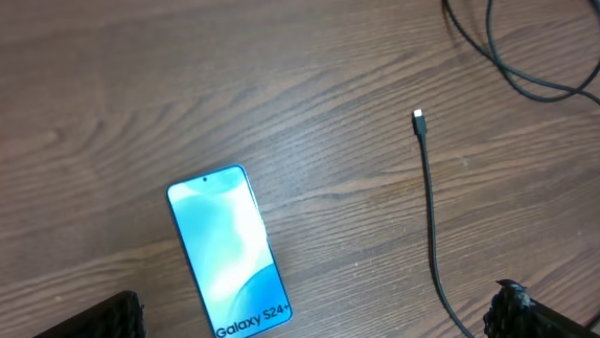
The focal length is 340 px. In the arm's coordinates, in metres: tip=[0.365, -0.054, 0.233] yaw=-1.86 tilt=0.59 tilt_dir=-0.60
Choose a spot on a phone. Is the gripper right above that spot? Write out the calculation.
Phone: pixel (211, 199)
Where the gripper would land: (254, 249)
Offset right in the picture ≈ -0.041 m
Offset up in the picture ≈ 0.046 m
Picture right, in the arm's axes = (cos(yaw), sin(yaw)) = (cos(-1.86), sin(-1.86)) = (-0.285, -0.958)
Picture up, in the arm's axes = (-sin(yaw), cos(yaw)) = (0.958, -0.285)
Move = offset right × picture right + offset up × picture up = -0.041 × (-0.285, -0.958) + 0.046 × (0.958, -0.285) = (0.056, 0.026) m
New position = tip + move = (0.365, -0.054) + (0.056, 0.026) = (0.421, -0.028) m
Length of the move = √(0.056² + 0.026²) = 0.062 m
Lined up (within 0.02 m)? 0.062 ≥ 0.02, so no
